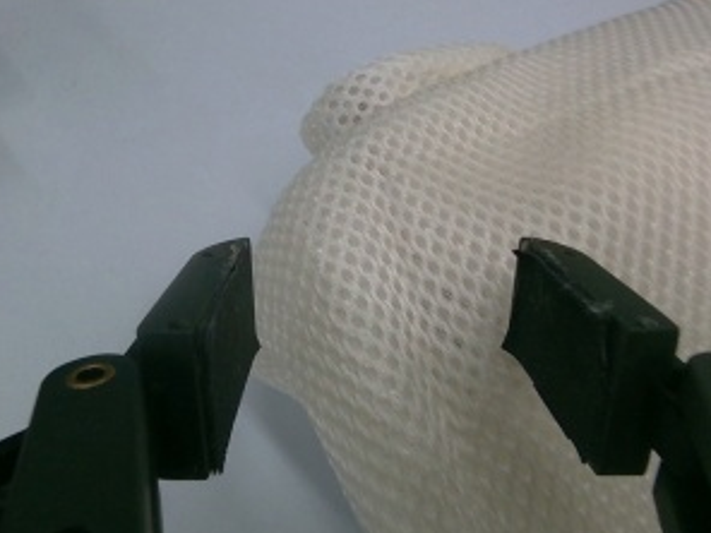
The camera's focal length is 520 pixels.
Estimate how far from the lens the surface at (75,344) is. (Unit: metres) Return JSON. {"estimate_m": 0.192}
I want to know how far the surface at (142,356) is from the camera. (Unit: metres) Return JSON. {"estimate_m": 0.070}
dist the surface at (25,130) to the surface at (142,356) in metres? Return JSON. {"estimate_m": 0.234}
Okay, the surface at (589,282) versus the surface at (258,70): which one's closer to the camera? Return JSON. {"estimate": "surface at (589,282)"}
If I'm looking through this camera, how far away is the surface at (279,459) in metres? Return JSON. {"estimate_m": 0.167}
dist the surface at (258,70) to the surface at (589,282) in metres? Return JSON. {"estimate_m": 0.215}
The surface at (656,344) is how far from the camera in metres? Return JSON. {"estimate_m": 0.070}
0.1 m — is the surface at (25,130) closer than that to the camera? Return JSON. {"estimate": false}
